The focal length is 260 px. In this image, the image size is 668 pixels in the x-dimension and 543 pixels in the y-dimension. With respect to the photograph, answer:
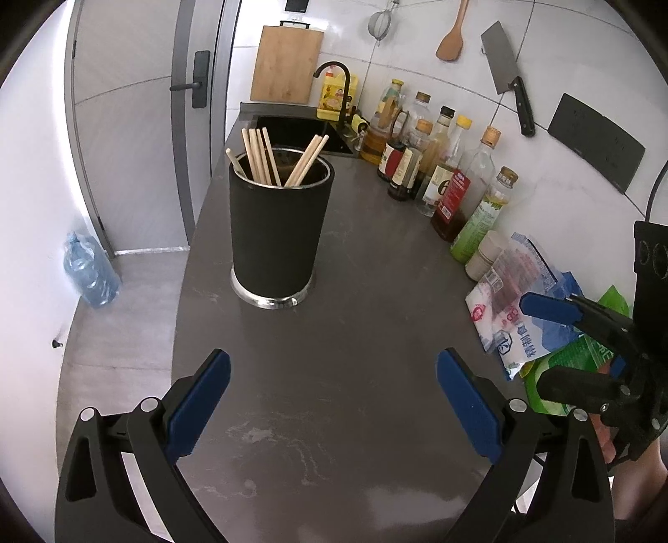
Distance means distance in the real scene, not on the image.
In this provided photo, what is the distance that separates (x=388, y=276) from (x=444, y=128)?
1.243 feet

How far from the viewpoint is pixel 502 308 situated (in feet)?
1.06

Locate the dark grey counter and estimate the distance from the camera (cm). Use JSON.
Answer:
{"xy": [354, 333], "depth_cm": 32.0}

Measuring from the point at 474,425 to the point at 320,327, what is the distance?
0.837 ft

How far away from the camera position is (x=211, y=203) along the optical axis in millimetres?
436

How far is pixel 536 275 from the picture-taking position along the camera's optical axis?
0.27 metres

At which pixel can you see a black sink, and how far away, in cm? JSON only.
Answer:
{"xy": [300, 134], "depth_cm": 99.8}

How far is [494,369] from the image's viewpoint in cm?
32.2

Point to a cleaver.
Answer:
[508,76]

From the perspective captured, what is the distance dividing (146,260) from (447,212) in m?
1.70

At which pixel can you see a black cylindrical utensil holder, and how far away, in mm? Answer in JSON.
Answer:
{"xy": [280, 233], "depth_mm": 242}

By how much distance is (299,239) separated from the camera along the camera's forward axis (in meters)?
0.26

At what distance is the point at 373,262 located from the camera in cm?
41.6

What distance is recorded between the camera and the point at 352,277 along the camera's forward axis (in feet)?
1.26

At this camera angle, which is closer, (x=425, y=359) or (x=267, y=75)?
(x=425, y=359)

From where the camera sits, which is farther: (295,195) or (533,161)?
(533,161)

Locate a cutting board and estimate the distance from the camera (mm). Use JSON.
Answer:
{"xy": [289, 62], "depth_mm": 778}

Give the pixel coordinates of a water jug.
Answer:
(90, 271)

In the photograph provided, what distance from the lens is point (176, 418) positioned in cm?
6.1

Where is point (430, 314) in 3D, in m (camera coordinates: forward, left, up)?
(0.368, -0.143, -0.052)

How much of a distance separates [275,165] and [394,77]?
785 mm

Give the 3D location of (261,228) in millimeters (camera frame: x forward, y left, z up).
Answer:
(236, 70, 49)

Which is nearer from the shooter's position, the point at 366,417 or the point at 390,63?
the point at 366,417
